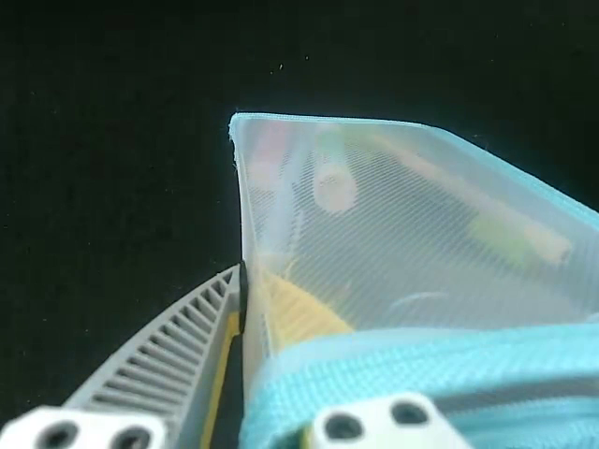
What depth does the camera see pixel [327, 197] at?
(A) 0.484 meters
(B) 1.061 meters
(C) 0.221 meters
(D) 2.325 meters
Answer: (C)
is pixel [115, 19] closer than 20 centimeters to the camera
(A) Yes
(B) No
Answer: (B)
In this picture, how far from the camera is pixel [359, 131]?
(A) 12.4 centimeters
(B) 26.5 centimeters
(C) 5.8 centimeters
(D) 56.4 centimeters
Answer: (B)
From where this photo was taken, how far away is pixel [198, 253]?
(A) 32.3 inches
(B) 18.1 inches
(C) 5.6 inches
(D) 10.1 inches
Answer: (D)
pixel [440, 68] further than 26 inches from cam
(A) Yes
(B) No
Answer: (B)
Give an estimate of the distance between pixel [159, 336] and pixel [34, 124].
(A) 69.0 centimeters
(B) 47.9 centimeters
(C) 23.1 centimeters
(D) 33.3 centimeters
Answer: (C)
